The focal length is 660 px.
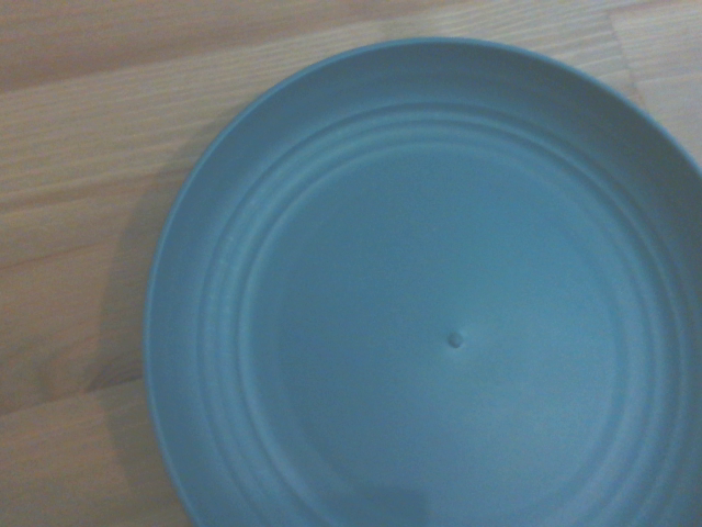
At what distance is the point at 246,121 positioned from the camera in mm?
210

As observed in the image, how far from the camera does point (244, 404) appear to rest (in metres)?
0.208

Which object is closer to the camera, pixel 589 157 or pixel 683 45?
pixel 589 157

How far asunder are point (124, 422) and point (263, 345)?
50 mm

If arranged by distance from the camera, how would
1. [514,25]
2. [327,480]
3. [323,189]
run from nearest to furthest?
[327,480] < [323,189] < [514,25]

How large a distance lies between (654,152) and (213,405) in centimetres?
17.2

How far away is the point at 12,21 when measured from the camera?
238 millimetres

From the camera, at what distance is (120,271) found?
22.2cm

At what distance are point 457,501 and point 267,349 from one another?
0.077 metres

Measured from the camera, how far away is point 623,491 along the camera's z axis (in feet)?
0.700

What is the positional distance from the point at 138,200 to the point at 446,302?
11.1 cm

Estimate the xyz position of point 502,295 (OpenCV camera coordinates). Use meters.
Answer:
(0.051, 0.012, 0.229)

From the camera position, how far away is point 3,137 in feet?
0.749

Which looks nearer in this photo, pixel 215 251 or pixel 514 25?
pixel 215 251

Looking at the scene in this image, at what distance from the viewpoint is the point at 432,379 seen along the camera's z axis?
0.220m

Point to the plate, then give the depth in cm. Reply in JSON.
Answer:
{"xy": [440, 306], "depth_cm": 22.6}

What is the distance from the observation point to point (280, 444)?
0.209 m

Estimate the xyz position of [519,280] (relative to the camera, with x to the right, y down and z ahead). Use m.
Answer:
(0.058, 0.007, 0.231)
